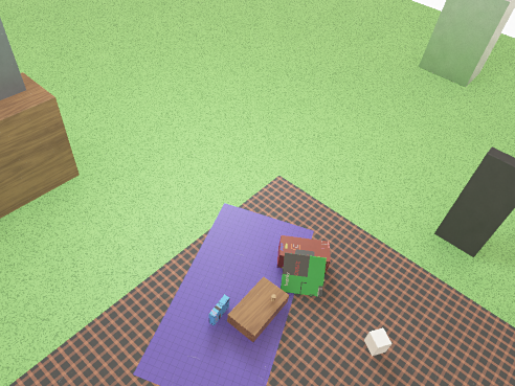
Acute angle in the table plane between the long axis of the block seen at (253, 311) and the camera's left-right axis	52 deg
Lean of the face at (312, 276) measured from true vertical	51 deg
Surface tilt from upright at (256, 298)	90 deg
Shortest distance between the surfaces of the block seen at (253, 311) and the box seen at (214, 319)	0.6 inches
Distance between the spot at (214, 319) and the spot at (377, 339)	12.7 inches
